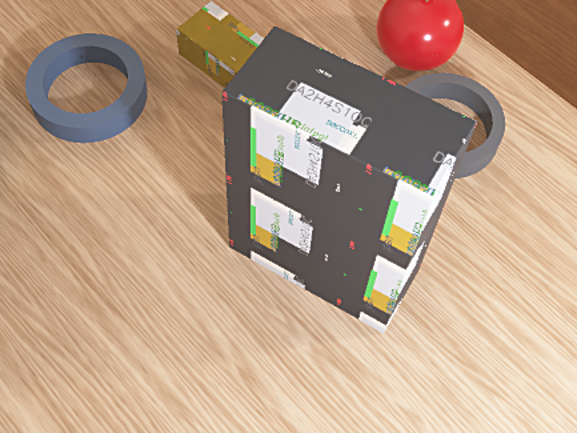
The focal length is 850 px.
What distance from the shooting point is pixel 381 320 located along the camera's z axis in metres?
0.659

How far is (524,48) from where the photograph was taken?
1997 mm

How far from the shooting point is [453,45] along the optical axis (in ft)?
2.500

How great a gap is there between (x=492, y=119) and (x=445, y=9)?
105 mm

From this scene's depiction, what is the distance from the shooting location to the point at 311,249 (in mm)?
628

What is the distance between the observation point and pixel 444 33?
29.47 inches

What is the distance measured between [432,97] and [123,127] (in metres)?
0.283

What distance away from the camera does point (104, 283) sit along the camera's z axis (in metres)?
0.688

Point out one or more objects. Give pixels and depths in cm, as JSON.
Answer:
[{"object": "box", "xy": [336, 173], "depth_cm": 52.5}]

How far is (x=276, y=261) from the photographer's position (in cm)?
67.9

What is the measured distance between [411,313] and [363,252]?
121 mm

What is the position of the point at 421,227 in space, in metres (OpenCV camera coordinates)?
(0.081, 0.006, 0.521)

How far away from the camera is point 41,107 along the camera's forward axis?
29.11 inches

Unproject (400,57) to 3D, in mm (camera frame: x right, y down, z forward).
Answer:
(101, -143, 766)

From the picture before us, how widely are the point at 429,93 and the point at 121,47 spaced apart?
28.5 cm
